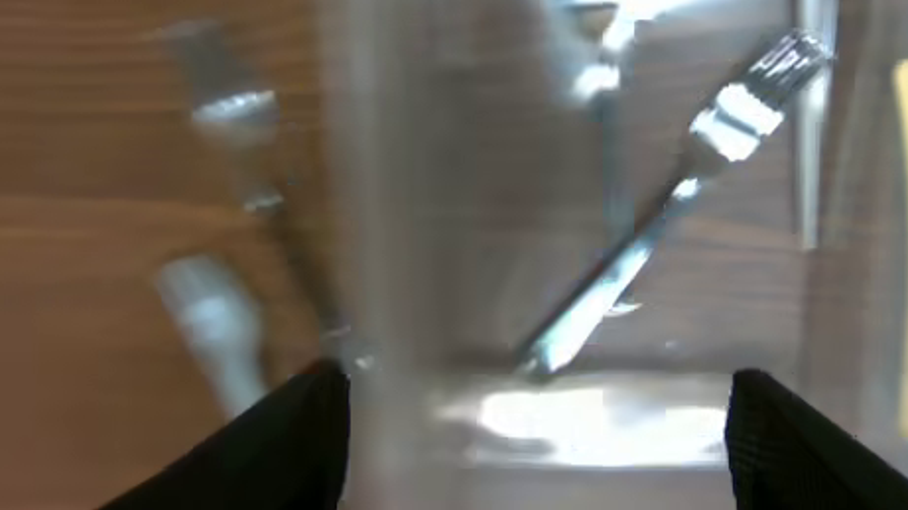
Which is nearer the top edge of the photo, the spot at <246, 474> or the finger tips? The finger tips are closer to the top edge than the spot at <246, 474>.
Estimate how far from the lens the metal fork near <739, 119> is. It's about 273 millimeters away.
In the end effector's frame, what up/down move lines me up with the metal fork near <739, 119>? Move 31 millimeters down.
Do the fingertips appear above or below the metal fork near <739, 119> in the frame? The fingertips appear below the metal fork near <739, 119> in the frame.
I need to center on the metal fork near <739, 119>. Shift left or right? That's right.
